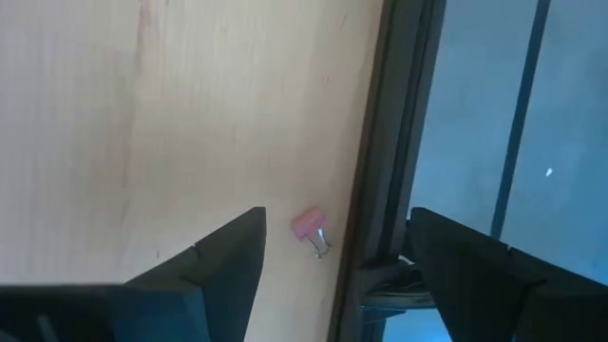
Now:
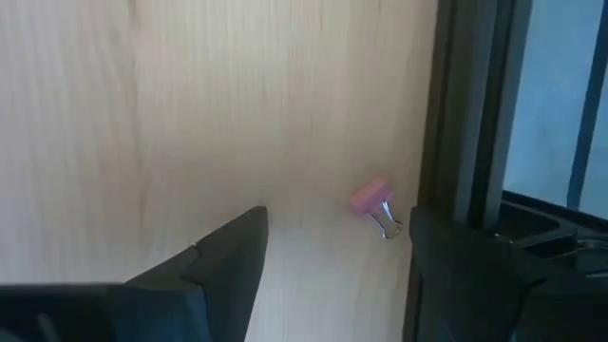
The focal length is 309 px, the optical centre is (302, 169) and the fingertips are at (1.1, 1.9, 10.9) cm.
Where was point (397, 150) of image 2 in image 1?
[331, 189]
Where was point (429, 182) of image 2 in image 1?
[353, 216]
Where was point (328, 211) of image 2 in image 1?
[273, 232]
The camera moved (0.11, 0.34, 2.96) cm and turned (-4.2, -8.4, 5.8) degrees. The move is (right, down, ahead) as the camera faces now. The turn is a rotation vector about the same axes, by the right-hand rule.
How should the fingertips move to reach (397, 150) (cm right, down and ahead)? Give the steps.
In image 1: (331, 189)
Lens distortion: small
Without the rotation = (331, 189) rotated by (4.2, 8.4, -5.8) degrees = (378, 161)
Disparity in x = 378 − 397 = -19 px
Pixels from centre = 378 − 302 = 76 px
Depth = (focal length × move right − pixels from centre × move ahead) ÷ disparity = (309 × 0.11 − 76 × 2.96) ÷ (-19) = (33.99 − 224.96) ÷ (-19) = -190.97 ÷ (-19) = 10.1 cm
Right of the camera = (x − centre x) × depth ÷ focal length = (397 − 302) × 10.1 ÷ 309 = 3.1 cm
Down from the camera = (y − centre y) × depth ÷ focal length = (150 − 169) × 10.1 ÷ 309 = -0.6 cm
From the fingertips = (right, down, depth) − fingertips = (3.1, -0.6, 10.1) − (1.1, 1.9, 10.9) = (2.0, -2.5, -0.8) cm
Would closing now pinch that exact spot? no
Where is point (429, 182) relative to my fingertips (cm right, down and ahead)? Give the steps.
In image 1: (353, 216)
Lens distortion: small
Without the rotation = (353, 216) rotated by (4.2, 8.4, -5.8) degrees = (404, 186)
Disparity in x = 404 − 429 = -25 px
Pixels from centre = 404 − 302 = 102 px
Depth = (focal length × move right − pixels from centre × move ahead) ÷ disparity = (309 × 0.11 − 102 × 2.96) ÷ (-25) = (33.99 − 301.92) ÷ (-25) = -267.93 ÷ (-25) = 10.7 cm
Right of the camera = (x − centre x) × depth ÷ focal length = (429 − 302) × 10.7 ÷ 309 = 4.4 cm
Down from the camera = (y − centre y) × depth ÷ focal length = (182 − 169) × 10.7 ÷ 309 = 0.5 cm
From the fingertips = (right, down, depth) − fingertips = (4.4, 0.5, 10.7) − (1.1, 1.9, 10.9) = (3.3, -1.4, -0.2) cm
Would closing now pinch that exact spot? maybe
